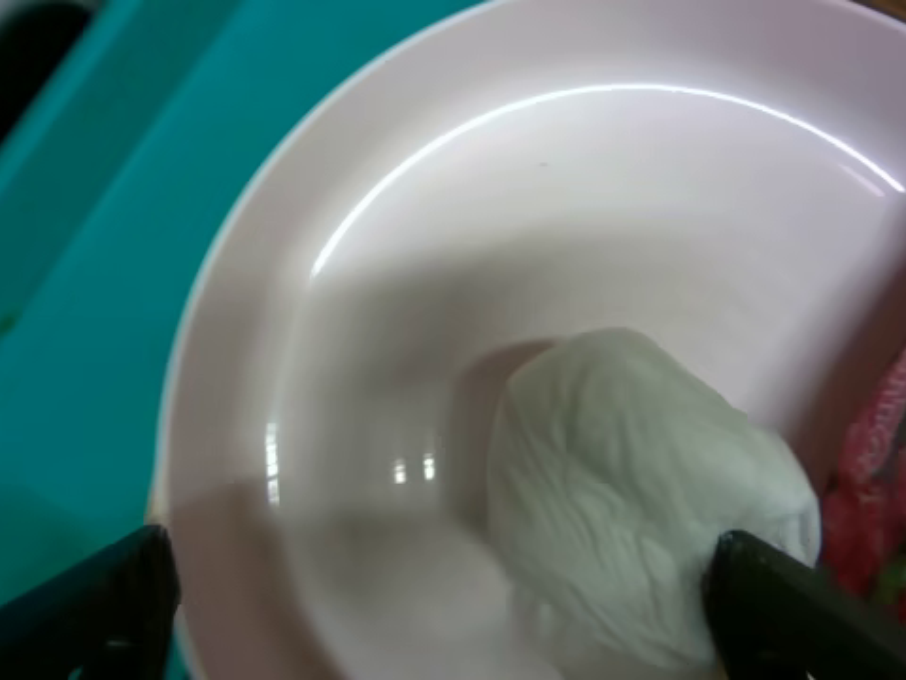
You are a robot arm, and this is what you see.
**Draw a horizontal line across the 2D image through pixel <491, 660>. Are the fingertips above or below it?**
Above.

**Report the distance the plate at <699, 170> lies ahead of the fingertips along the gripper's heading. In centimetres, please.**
6.3 centimetres.

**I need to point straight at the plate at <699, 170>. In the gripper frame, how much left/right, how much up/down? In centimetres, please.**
Right by 5.5 centimetres / up by 4.9 centimetres.

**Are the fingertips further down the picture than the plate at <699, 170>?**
Yes.

